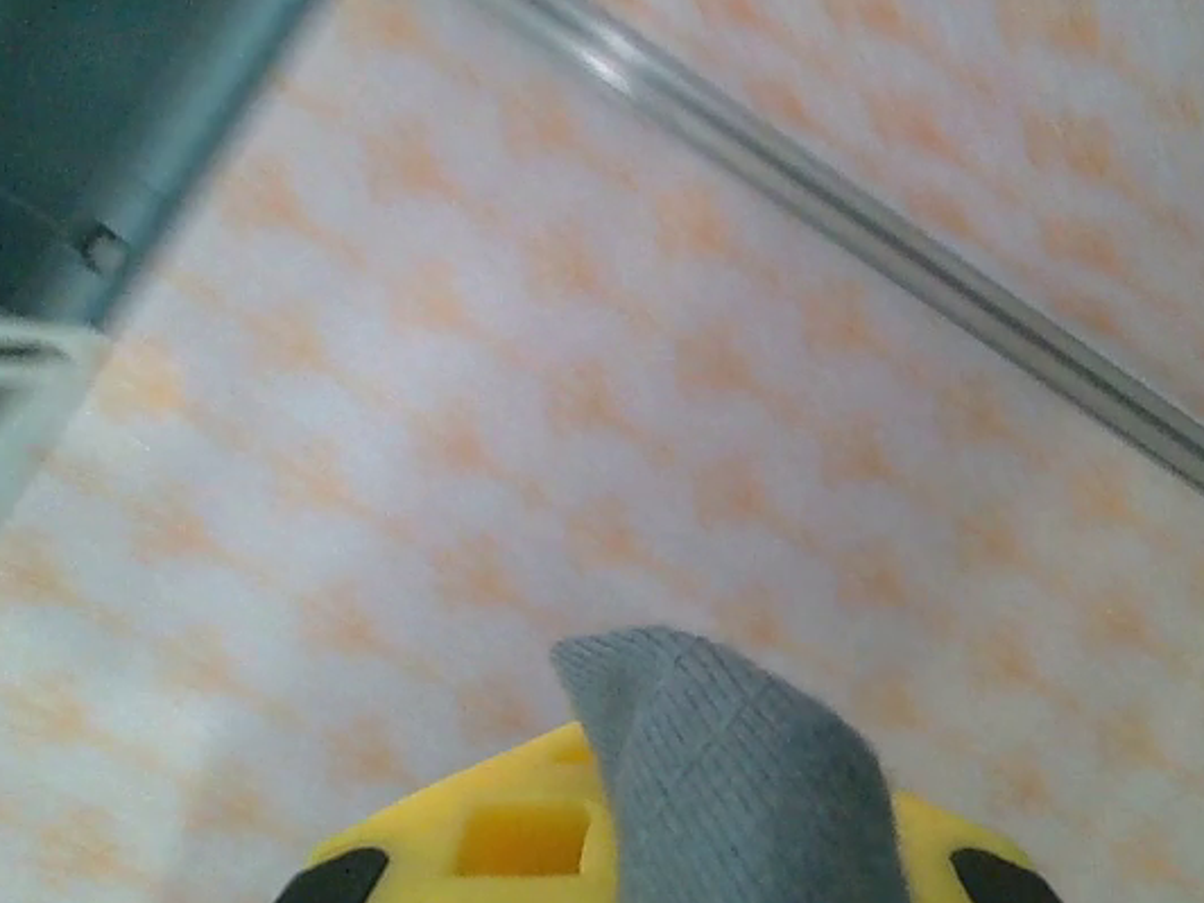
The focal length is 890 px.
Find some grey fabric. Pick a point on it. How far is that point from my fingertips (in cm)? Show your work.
Where the fingertips would meet: at (669, 750), depth ≈ 9.3 cm
Grey fabric: at (750, 797), depth ≈ 6.0 cm
Forward = object depth − fingertip depth = 6.0 − 9.3 = -3.3 cm
Right of the fingertips ≈ 0.5 cm
Down from the fingertips ≈ -0.9 cm
Total distance = √(forward² + right² + down²) = √((-3.3)² + 0.5² + (-0.9)²) = 3.5 cm
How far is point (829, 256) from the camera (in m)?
0.62
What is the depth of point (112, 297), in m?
2.89
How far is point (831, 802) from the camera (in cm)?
6.1
